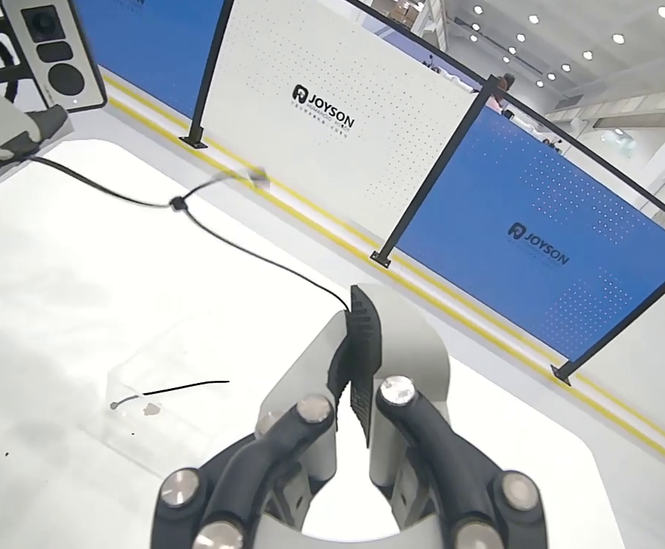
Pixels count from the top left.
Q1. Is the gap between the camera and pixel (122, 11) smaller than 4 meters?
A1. yes

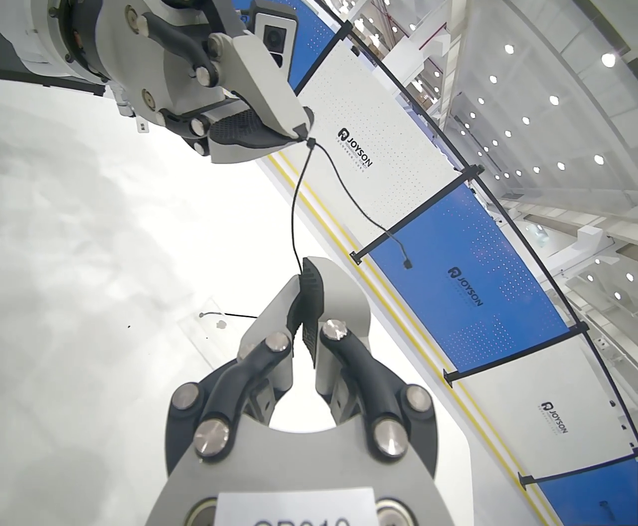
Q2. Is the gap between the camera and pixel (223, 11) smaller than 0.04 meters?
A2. no

